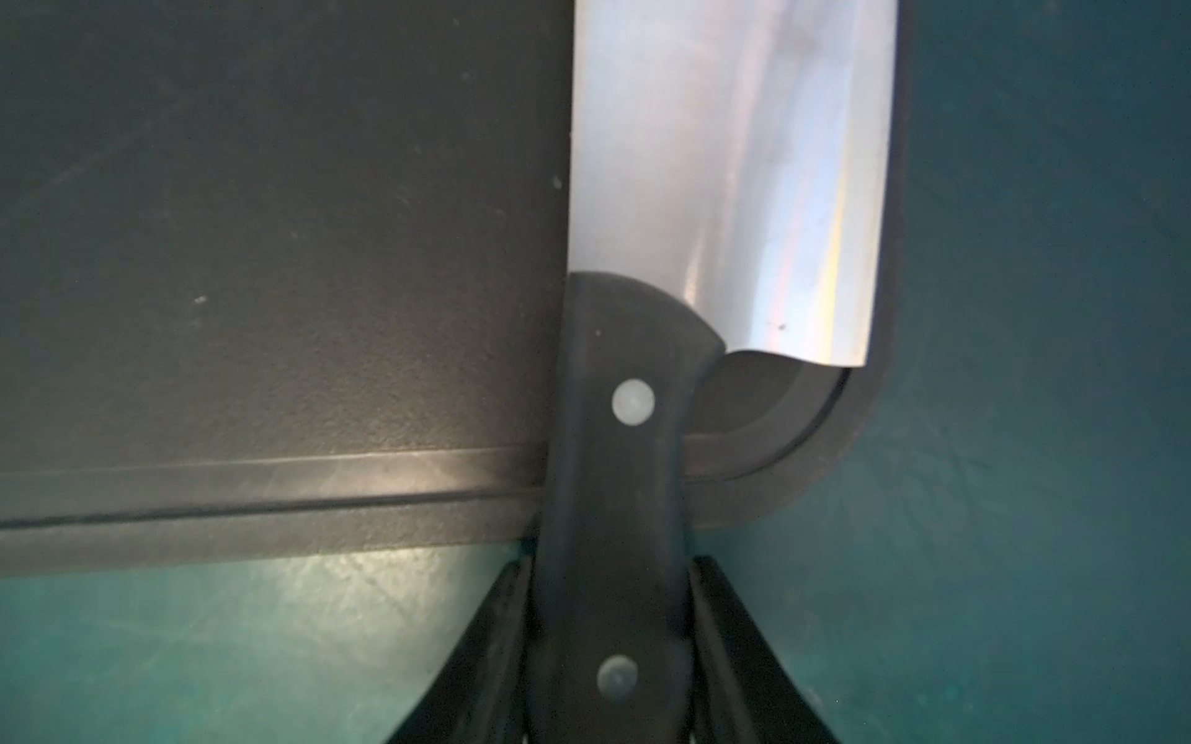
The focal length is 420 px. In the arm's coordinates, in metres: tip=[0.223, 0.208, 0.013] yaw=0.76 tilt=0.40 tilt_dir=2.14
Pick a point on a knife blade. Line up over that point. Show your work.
Knife blade: at (727, 162)
Spot straight below the gripper: (596, 597)
Error right in the picture: about 0.025 m
Error up in the picture: about 0.088 m
Picture right, in the arm's axes = (cos(yaw), sin(yaw)) = (cos(0.76), sin(0.76)) = (0.725, 0.689)
Picture up, in the arm's axes = (-sin(yaw), cos(yaw)) = (-0.689, 0.725)
Move = error right * picture right + error up * picture up = 0.025 * (0.725, 0.689) + 0.088 * (-0.689, 0.725) = (-0.043, 0.081) m
New position = tip + move = (0.223, 0.208) + (-0.043, 0.081) = (0.180, 0.289) m
Length of the move = sqrt((-0.043)^2 + 0.081^2) = 0.092 m
Lined up before moving (within 0.02 m)? 0.092 >= 0.02, so no
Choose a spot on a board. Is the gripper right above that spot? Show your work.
Board: at (258, 258)
Spot straight below the gripper: (596, 597)
Error right in the picture: about -0.071 m
Error up in the picture: about 0.069 m
Picture right, in the arm's axes = (cos(yaw), sin(yaw)) = (cos(0.76), sin(0.76)) = (0.725, 0.689)
Picture up, in the arm's axes = (-sin(yaw), cos(yaw)) = (-0.689, 0.725)
Move = error right * picture right + error up * picture up = -0.071 * (0.725, 0.689) + 0.069 * (-0.689, 0.725) = (-0.099, 0.001) m
New position = tip + move = (0.223, 0.208) + (-0.099, 0.001) = (0.124, 0.209) m
Length of the move = sqrt((-0.099)^2 + 0.001^2) = 0.099 m
Lined up (within 0.02 m)? 0.099 >= 0.02, so no
